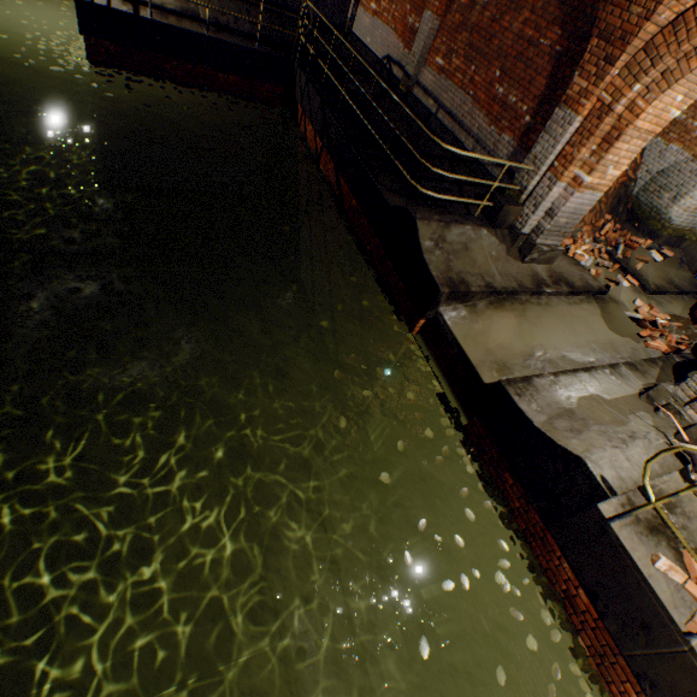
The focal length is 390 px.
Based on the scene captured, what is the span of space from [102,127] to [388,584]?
1314 centimetres

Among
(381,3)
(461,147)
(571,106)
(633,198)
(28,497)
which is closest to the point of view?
(571,106)

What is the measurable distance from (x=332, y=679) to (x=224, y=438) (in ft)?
15.8

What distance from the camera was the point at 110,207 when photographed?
1147cm

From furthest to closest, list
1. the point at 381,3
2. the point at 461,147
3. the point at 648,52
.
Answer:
the point at 381,3, the point at 461,147, the point at 648,52

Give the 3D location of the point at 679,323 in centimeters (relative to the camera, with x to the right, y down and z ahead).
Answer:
(699, -53, 802)

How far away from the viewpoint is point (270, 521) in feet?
25.4

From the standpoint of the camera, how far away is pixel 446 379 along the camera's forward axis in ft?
20.7

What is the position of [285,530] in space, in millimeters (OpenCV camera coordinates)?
(-1240, 3615, 7703)

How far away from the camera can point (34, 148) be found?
1261cm

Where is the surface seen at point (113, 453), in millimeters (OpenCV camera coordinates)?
(-4734, 2116, 7864)

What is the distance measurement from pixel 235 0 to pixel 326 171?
6.30m

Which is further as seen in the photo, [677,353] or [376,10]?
[376,10]

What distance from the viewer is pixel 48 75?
15.6 m

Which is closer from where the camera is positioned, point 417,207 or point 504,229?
point 417,207

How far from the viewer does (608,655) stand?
402 centimetres

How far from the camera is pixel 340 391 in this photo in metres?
9.27

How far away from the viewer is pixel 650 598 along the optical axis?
3567 mm

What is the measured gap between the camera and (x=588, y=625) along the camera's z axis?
13.8 ft

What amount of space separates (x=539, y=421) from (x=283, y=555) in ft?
18.0

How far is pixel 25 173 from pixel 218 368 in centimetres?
894

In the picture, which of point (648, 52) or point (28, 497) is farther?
point (28, 497)

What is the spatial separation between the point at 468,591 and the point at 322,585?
110 inches
